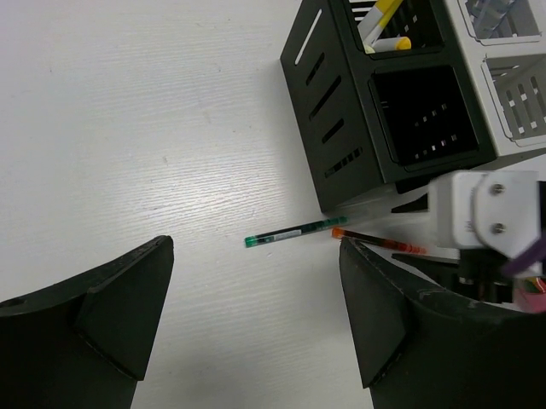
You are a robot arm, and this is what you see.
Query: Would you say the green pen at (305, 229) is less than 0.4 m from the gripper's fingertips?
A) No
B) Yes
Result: B)
